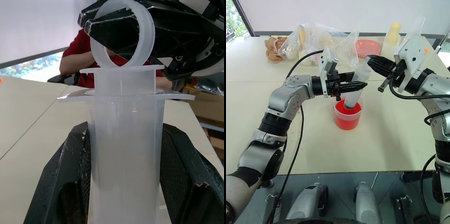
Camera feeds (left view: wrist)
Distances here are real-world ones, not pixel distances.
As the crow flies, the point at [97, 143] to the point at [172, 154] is 0.03 meters.
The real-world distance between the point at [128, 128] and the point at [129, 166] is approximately 0.02 meters.
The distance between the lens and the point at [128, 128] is 0.08 meters.
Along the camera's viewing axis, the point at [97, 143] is 0.08 meters out.
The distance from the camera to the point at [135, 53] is 0.08 meters.
